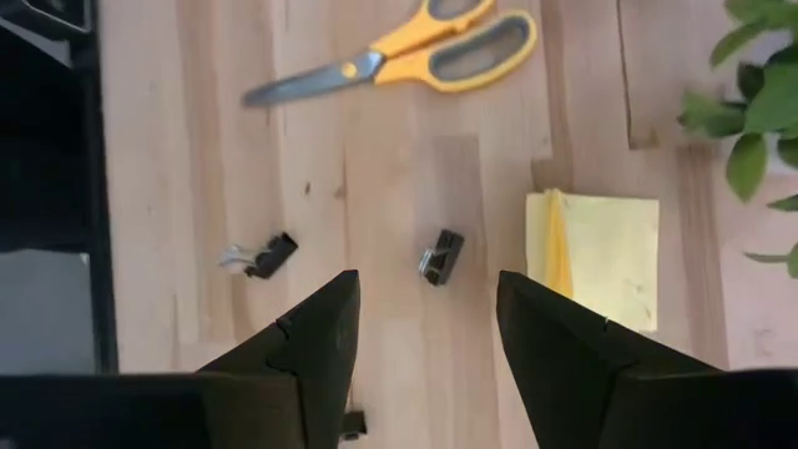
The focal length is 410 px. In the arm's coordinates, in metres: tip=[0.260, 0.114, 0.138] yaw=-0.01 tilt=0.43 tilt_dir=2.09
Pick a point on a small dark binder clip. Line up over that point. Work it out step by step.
Small dark binder clip: pixel (439, 257)
Going straight down, the gripper lands at: (468, 252)
Offset right in the picture ≈ -0.018 m
Offset up in the picture ≈ -0.004 m
Picture right, in the arm's axes = (cos(yaw), sin(yaw)) = (cos(-0.01), sin(-0.01)) = (1.000, -0.010)
Picture up, in the arm's axes = (-sin(yaw), cos(yaw)) = (0.010, 1.000)
Move = offset right × picture right + offset up × picture up = -0.018 × (1.000, -0.010) + (-0.004) × (0.010, 1.000) = (-0.018, -0.004) m
Target = tip + move = (0.260, 0.114) + (-0.018, -0.004) = (0.242, 0.110) m
Distance to move = √((-0.018)² + (-0.004)²) = 0.018 m
Lined up before moving (within 0.02 m)? 0.018 < 0.02, so yes
